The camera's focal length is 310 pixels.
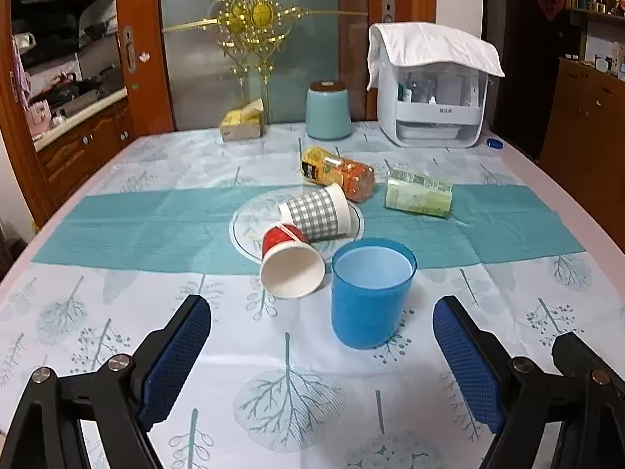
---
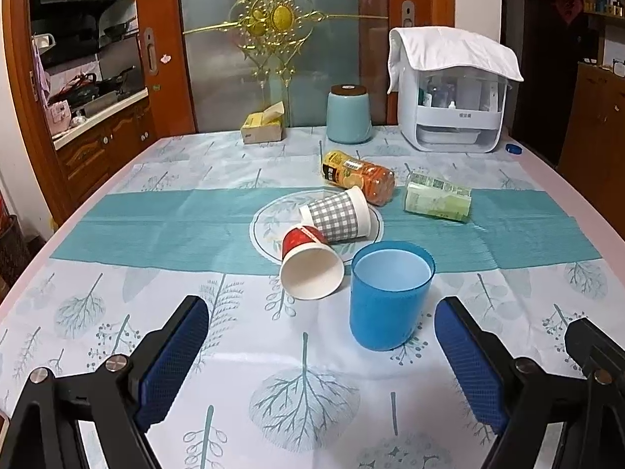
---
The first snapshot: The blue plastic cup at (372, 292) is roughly 7 cm across.
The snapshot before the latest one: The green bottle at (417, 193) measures 6 cm across.
